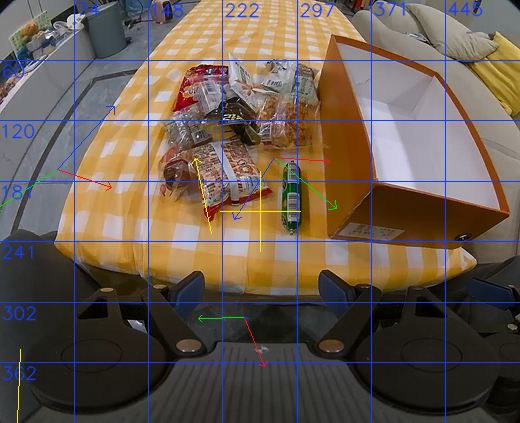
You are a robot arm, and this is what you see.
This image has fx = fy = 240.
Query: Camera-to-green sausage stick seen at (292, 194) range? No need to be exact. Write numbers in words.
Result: two hundred sixty-four millimetres
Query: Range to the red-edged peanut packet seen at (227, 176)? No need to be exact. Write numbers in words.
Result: two hundred fifty-six millimetres
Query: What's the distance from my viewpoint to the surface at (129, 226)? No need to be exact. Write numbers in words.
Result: two hundred fifty-four millimetres
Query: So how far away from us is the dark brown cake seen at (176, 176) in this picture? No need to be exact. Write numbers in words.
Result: two hundred forty-seven millimetres
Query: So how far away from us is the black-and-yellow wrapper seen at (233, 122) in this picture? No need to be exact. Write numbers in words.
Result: two hundred fifty-two millimetres
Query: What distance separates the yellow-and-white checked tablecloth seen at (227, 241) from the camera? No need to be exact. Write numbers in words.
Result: two hundred fifty-eight millimetres
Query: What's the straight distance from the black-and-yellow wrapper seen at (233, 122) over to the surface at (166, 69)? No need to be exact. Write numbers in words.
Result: two hundred ninety-seven millimetres
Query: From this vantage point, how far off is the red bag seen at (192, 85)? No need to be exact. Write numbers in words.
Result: three hundred thirty-five millimetres
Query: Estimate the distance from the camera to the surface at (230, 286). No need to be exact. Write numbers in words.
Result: two hundred forty-seven millimetres
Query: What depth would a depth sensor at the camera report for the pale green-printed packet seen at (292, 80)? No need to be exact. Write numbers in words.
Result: three hundred forty-one millimetres
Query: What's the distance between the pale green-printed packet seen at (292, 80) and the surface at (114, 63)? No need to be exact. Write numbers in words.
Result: one thousand four hundred ninety-one millimetres
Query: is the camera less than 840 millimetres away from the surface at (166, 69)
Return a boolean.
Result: true
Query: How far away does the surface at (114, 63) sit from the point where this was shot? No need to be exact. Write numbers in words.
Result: one thousand one hundred nineteen millimetres
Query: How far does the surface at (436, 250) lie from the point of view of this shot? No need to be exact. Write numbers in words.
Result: two hundred seventy millimetres
